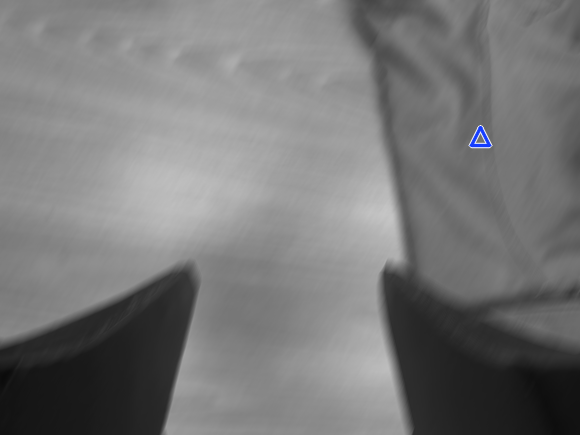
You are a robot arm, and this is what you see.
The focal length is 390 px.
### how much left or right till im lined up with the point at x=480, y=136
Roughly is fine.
121 millimeters to the right, roughly.

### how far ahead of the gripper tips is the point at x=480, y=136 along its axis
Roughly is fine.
About 123 millimeters, forward only.

